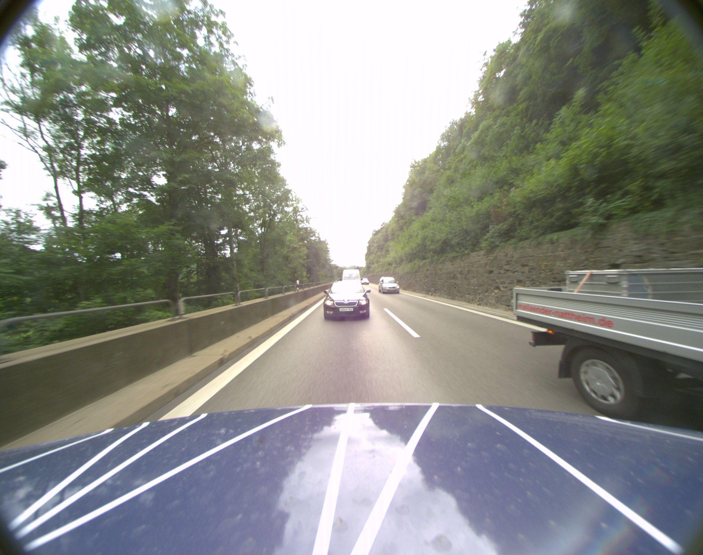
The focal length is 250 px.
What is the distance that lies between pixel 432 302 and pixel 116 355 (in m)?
14.7

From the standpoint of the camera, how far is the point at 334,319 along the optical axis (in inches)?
349

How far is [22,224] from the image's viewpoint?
13.9 meters

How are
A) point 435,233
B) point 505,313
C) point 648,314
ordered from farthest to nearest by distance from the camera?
point 435,233, point 505,313, point 648,314

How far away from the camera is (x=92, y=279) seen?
8.75 metres

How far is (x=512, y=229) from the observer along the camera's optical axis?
44.2 feet

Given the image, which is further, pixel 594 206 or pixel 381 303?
pixel 381 303

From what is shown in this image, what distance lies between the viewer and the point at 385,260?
51.0 metres

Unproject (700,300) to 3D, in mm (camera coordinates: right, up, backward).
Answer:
(2701, -157, -1917)

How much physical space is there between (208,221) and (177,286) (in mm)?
3825

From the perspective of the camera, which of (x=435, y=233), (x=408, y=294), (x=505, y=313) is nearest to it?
(x=505, y=313)

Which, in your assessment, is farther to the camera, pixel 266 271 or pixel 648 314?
pixel 266 271

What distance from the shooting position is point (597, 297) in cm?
254

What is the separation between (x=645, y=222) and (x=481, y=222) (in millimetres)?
12254

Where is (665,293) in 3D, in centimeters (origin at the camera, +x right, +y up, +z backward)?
(264, -12, -208)

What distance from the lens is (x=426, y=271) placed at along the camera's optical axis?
22.0 meters

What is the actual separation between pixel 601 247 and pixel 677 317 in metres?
0.83

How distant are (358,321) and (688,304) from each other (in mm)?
8120

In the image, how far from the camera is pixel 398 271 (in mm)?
35037

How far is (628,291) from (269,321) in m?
9.09

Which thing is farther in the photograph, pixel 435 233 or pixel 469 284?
pixel 435 233

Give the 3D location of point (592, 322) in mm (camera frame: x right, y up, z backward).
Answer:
(2418, -423, -2494)

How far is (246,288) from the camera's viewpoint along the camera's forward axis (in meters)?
19.7
